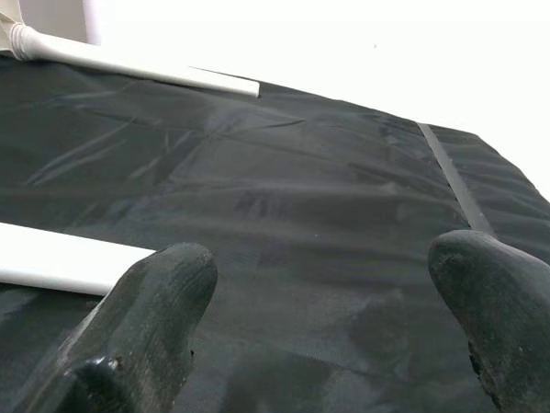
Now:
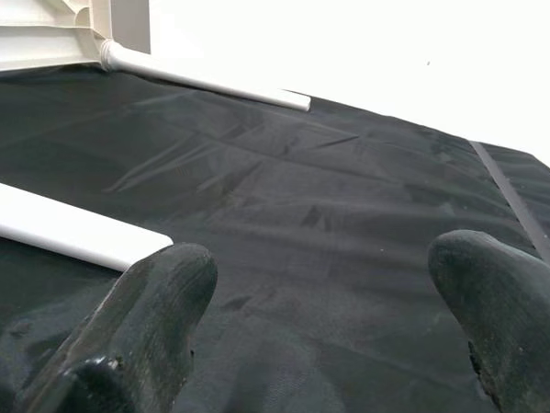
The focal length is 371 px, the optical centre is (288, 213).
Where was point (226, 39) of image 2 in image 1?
[167, 22]
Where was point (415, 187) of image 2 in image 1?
[359, 169]
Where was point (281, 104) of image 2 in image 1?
[227, 90]
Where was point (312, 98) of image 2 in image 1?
[261, 84]
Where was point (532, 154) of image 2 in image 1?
[476, 135]
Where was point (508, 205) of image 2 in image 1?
[448, 185]
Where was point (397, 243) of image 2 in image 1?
[334, 225]
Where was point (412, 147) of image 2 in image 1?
[360, 130]
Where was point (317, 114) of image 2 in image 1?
[264, 99]
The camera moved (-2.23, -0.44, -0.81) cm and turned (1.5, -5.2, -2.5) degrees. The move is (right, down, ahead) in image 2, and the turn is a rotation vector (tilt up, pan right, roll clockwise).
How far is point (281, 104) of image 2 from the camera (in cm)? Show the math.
Same point in image 1: (227, 90)
Lens distortion: small
Corrected for the turn = (227, 90) rotated by (-1.5, 5.2, 2.5) degrees = (267, 100)
Shift in x = 267 - 281 = -14 px
Pixels from centre = 267 - 288 = -21 px
Depth = (focal length × move right - pixels from centre × move ahead) / shift = (371 × (-2.23) - (-21) × (-0.81)) / (-14) = (-827.33 - 17.01) / (-14) = -844.34 / (-14) = 60.3 cm
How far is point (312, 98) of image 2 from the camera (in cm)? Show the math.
Same point in image 1: (261, 84)
Lens distortion: small
Corrected for the turn = (261, 84) rotated by (-1.5, 5.2, 2.5) degrees = (300, 95)
Shift in x = 300 - 312 = -12 px
Pixels from centre = 300 - 288 = 12 px
Depth = (focal length × move right - pixels from centre × move ahead) / shift = (371 × (-2.23) - 12 × (-0.81)) / (-12) = (-827.33 - (-9.72)) / (-12) = -817.61 / (-12) = 68.1 cm
